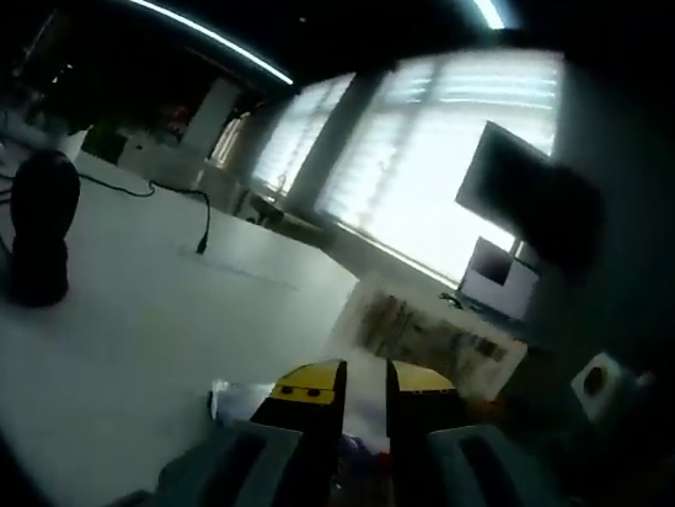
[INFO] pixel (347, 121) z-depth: 2.51 metres.
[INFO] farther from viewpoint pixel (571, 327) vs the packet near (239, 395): Pixel (571, 327).
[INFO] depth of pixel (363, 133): 2.26 metres.
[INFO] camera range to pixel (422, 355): 0.19 metres.
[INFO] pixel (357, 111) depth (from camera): 2.43 metres.
